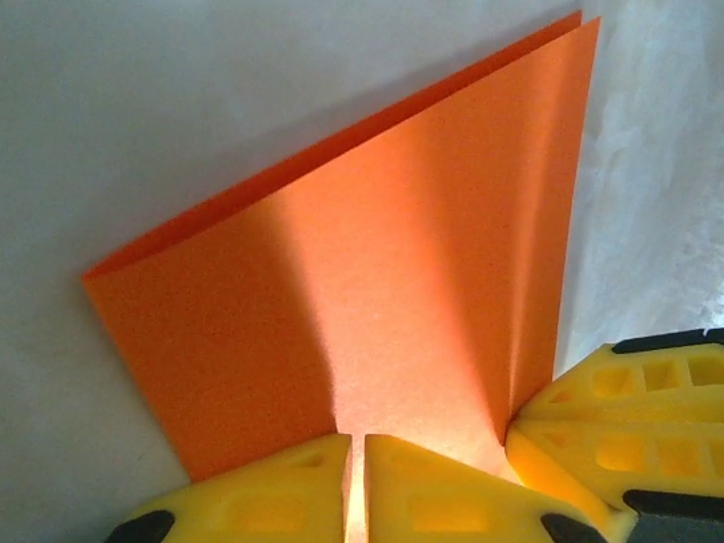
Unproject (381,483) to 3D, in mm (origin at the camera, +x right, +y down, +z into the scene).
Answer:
(3, 29, 71)

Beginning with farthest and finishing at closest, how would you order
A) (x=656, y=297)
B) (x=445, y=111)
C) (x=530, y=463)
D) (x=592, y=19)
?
(x=656, y=297) > (x=530, y=463) > (x=592, y=19) > (x=445, y=111)

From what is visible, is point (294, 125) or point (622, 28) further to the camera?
point (622, 28)

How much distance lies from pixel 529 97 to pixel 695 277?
0.215 m

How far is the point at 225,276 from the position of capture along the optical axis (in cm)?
6.2

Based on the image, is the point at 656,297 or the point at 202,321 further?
the point at 656,297

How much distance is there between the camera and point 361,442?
0.094 meters

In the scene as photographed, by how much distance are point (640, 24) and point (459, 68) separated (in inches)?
2.65

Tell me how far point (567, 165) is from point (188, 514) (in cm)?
10.0

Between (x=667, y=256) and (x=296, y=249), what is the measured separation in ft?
0.614

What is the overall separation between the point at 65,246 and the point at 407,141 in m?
0.048

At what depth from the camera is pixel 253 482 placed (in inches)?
2.80

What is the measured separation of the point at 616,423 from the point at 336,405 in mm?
83

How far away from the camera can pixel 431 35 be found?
0.073m

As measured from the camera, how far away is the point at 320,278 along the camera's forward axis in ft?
0.243

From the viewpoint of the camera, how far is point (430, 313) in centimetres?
9.7

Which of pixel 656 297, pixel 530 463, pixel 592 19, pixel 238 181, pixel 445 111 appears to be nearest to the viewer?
pixel 238 181

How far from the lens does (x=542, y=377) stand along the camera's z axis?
15.1cm

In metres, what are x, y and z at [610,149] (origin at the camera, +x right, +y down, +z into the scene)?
(0.062, -0.030, 0.131)

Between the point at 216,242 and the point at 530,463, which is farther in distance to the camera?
the point at 530,463

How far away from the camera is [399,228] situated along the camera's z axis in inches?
3.25

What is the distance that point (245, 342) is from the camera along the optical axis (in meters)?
0.069

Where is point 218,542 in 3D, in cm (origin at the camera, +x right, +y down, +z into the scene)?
(-1.6, 3.0, 5.8)
